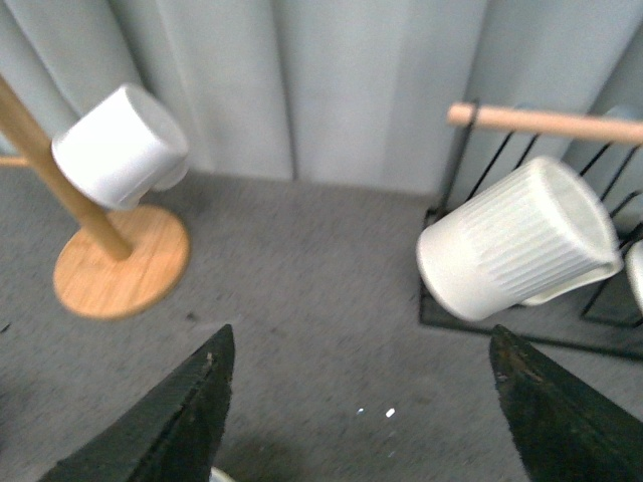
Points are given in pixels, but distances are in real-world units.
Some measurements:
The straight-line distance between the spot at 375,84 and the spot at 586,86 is seventeen centimetres.
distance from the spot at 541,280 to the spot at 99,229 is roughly thirty-five centimetres
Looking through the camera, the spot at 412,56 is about thirty-two centimetres away.
